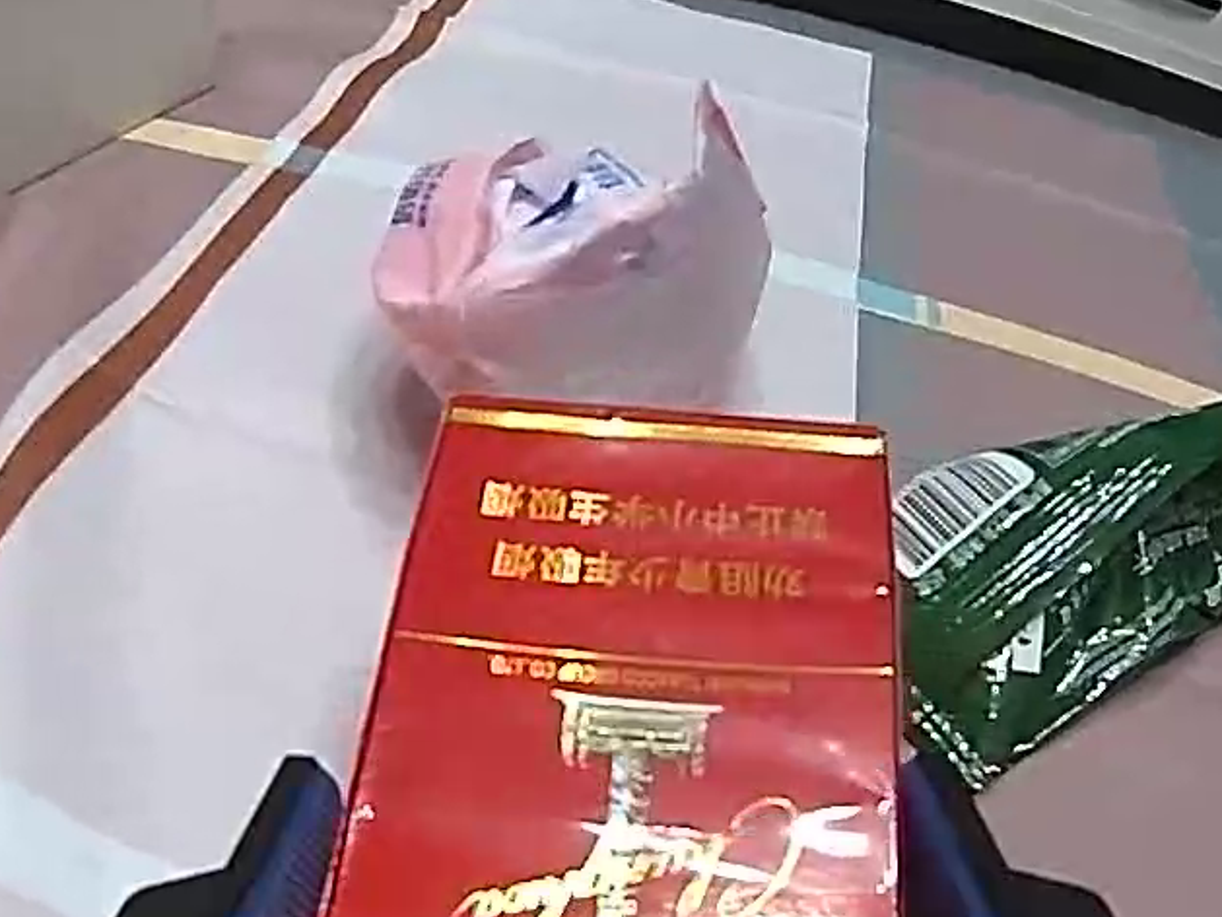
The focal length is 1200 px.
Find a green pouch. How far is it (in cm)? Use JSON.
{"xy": [1063, 560], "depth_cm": 20.1}
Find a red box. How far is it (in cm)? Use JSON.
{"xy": [611, 912], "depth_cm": 10.5}
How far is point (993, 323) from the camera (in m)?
0.307
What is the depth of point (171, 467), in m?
0.213
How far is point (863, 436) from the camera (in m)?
0.143
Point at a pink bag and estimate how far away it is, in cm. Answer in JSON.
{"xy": [535, 271], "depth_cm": 19.0}
